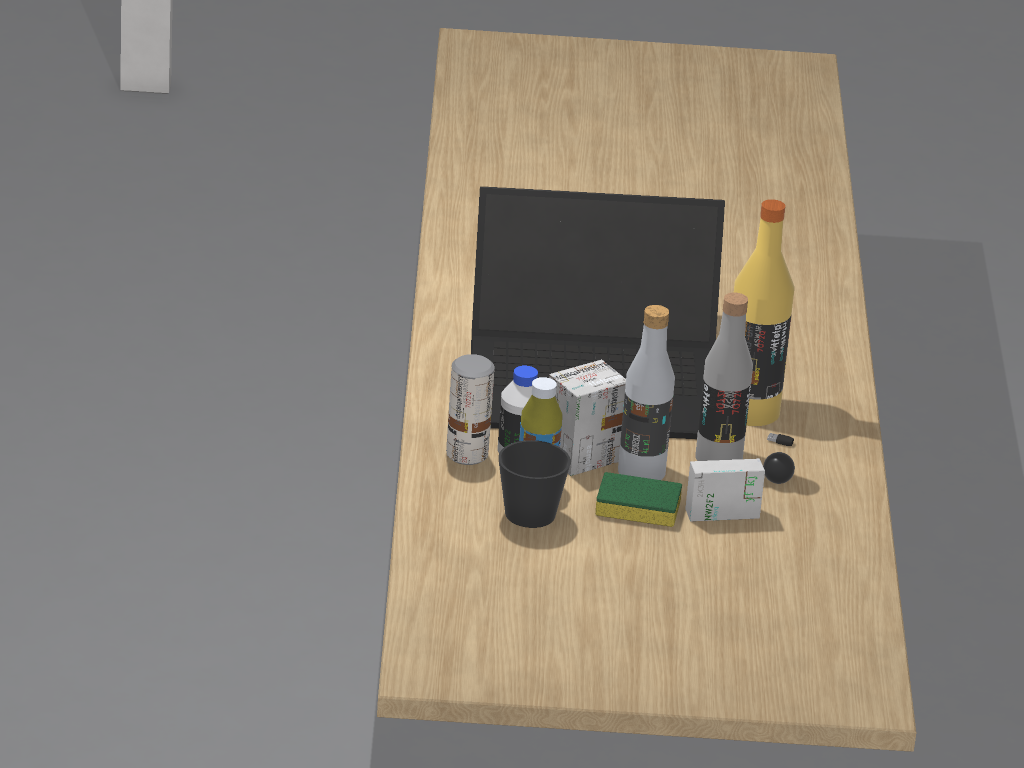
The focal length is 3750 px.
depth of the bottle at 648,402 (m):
4.6
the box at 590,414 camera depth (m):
4.6
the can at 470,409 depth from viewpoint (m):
4.6
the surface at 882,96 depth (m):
7.1
